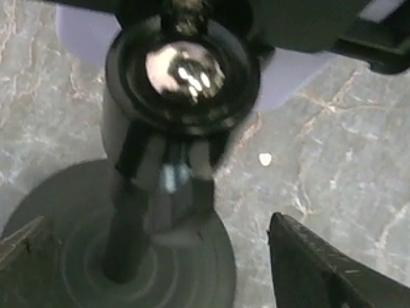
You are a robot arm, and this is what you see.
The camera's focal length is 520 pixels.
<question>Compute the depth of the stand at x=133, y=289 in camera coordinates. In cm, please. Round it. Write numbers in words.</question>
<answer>twenty-three centimetres</answer>
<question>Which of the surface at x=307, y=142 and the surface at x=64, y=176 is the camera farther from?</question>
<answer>the surface at x=307, y=142</answer>
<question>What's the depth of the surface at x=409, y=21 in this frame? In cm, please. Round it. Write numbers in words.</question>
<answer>eleven centimetres</answer>
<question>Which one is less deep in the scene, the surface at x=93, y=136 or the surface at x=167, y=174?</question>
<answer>the surface at x=167, y=174</answer>
